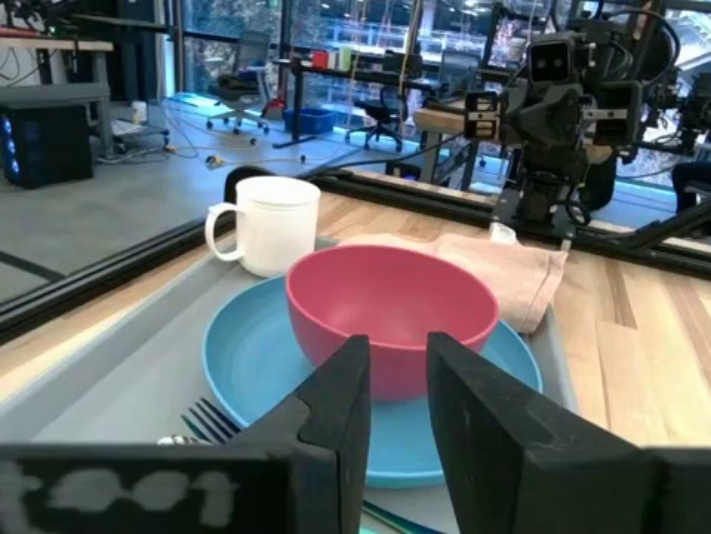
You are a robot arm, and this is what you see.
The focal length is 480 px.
Q: The gripper needs to line up with the thin teal-handled utensil; what side-to-side move does that take?
[1] 4.3 inches to the left
[2] 4.3 inches to the right
A: 1
Q: As seen by the hand camera, should the hand move up or down to line up on the thin teal-handled utensil?
[1] down
[2] up
A: 1
Q: what depth is the thin teal-handled utensil at
[1] 120.1 inches
[2] 26.8 inches
[3] 56.7 inches
[4] 12.7 inches
A: 4
